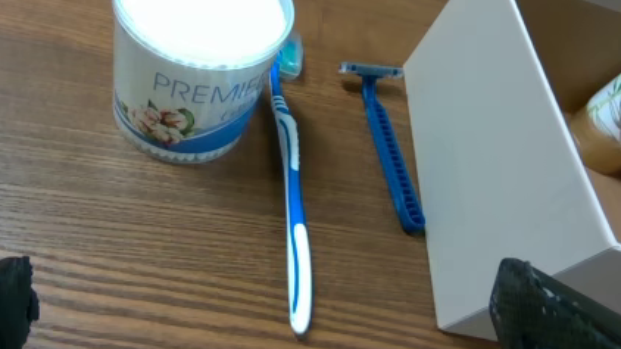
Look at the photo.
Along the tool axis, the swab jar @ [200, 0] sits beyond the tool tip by 13.9 centimetres.
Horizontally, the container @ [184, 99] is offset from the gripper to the left.
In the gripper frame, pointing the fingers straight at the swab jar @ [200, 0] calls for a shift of 2.8 centimetres left and 2.4 centimetres up.
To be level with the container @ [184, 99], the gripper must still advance 11.7 centimetres.
